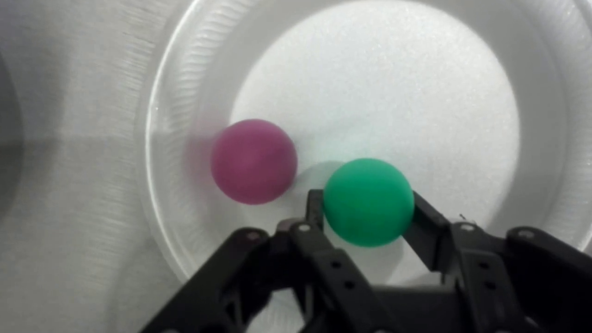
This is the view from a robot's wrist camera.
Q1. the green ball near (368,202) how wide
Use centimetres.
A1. 3.9 centimetres.

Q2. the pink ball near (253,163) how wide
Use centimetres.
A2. 4.0 centimetres.

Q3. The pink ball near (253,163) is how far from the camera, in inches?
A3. 5.6 inches.

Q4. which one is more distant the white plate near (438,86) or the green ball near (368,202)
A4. The white plate.

